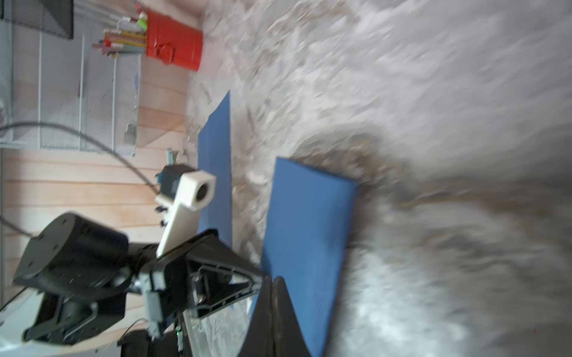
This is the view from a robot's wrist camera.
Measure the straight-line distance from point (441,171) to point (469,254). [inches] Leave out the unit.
1.3

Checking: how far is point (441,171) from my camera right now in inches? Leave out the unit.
3.5

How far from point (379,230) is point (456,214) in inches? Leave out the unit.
1.4

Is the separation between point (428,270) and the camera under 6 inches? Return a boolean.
true

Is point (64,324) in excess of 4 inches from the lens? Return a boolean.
true

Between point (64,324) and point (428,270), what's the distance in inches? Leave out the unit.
13.2

